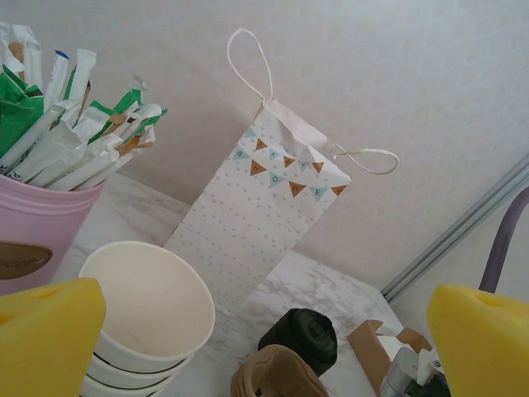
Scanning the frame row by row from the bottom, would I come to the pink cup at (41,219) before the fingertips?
no
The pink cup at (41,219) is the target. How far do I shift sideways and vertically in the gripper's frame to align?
161 millimetres to the left; 54 millimetres down
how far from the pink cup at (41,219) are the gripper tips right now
208 millimetres
